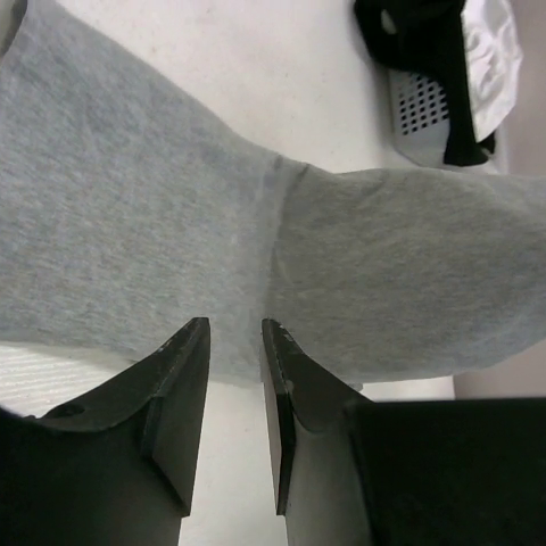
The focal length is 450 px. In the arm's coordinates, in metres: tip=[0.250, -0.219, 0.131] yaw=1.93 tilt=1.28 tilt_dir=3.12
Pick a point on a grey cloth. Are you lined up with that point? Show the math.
Grey cloth: at (105, 215)
Where the gripper would land if lowered straight down: (57, 345)
Error right in the picture ≈ 0.019 m
Error up in the picture ≈ 0.073 m
Picture right, in the arm's axes = (cos(yaw), sin(yaw)) = (cos(1.93), sin(1.93)) = (-0.352, 0.936)
Picture up, in the arm's axes = (-sin(yaw), cos(yaw)) = (-0.936, -0.352)
Move = error right × picture right + error up × picture up = 0.019 × (-0.352, 0.936) + 0.073 × (-0.936, -0.352) = (-0.075, -0.008) m
New position = tip + move = (0.250, -0.219) + (-0.075, -0.008) = (0.175, -0.227) m
Length of the move = √((-0.075)² + (-0.008)²) = 0.075 m
Lined up (within 0.02 m)? 0.075 ≥ 0.02, so no
